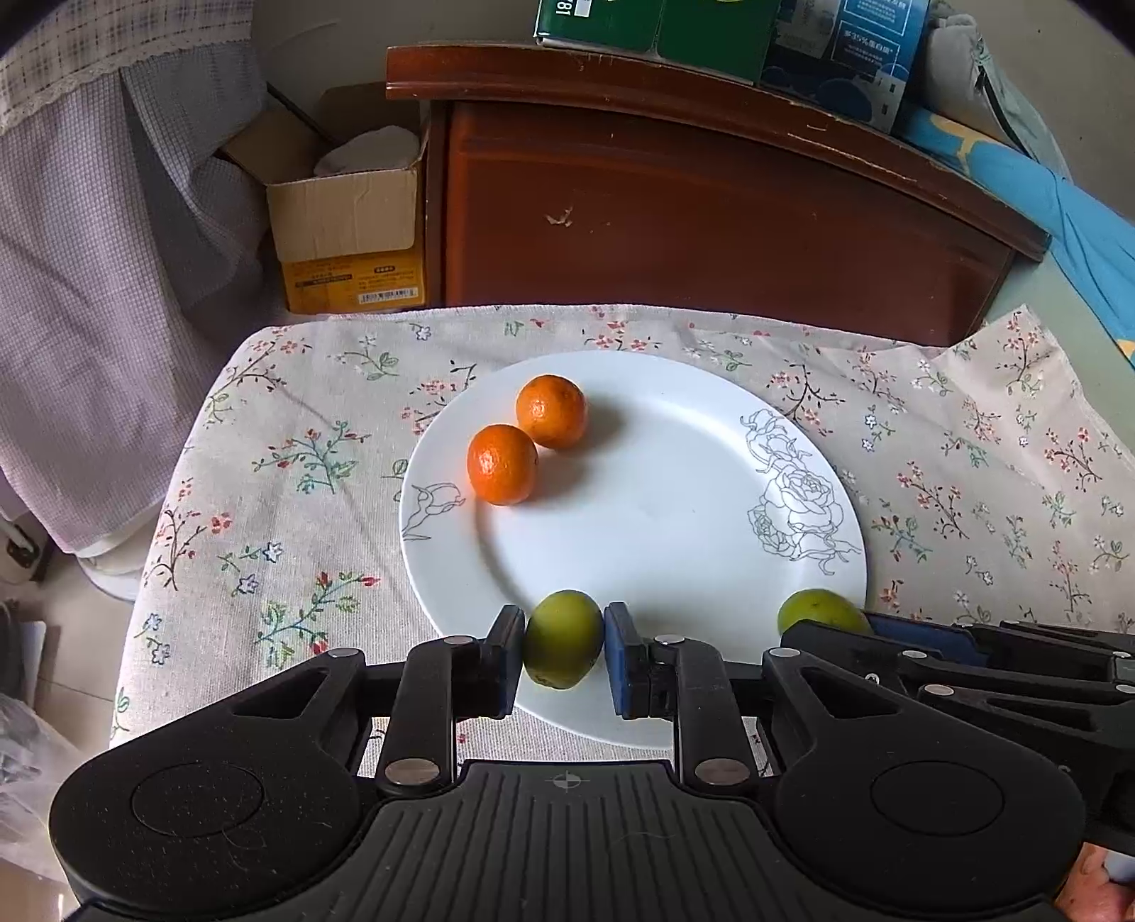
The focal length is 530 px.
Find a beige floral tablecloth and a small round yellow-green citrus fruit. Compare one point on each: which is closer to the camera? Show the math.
Beige floral tablecloth: at (284, 454), depth ≈ 22.6 cm
Small round yellow-green citrus fruit: at (562, 639), depth ≈ 14.3 cm
Comparison: 14.3 < 22.6
Answer: small round yellow-green citrus fruit
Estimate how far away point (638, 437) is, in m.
0.261
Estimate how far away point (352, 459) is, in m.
0.234
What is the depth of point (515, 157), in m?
0.239
